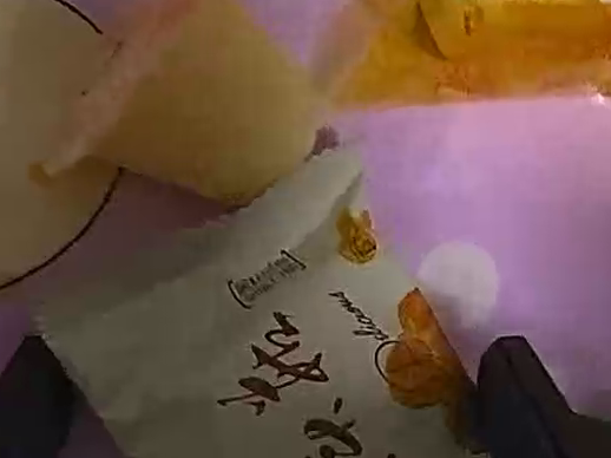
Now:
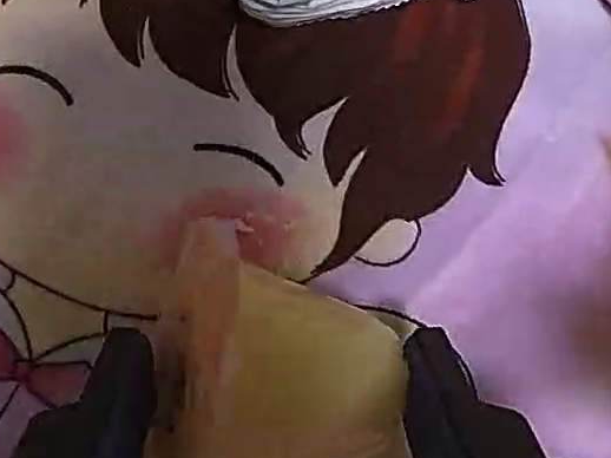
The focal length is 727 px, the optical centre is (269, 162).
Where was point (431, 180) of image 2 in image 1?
out of view
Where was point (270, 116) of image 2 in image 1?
out of view
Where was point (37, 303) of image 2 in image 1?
out of view
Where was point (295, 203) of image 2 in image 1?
out of view
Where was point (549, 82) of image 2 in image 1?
out of view
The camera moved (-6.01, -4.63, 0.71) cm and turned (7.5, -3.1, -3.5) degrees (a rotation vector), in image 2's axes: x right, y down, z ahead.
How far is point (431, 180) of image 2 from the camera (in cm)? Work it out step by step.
In image 1: out of view, so can't triangulate
Estimated depth ≈ 15.0 cm
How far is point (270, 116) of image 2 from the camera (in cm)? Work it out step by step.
In image 1: out of view, so can't triangulate
Estimated depth ≈ 14.9 cm
